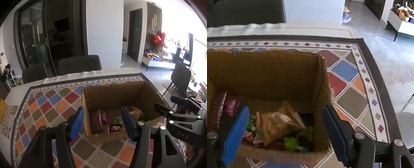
the tan biscuit bag at column 278, row 122 camera depth ... 0.22m
depth of the dark maroon striped snack pack at column 216, row 110 ... 0.24m
dist the dark maroon striped snack pack at column 216, row 110 to the tan biscuit bag at column 278, row 122 ... 0.14m
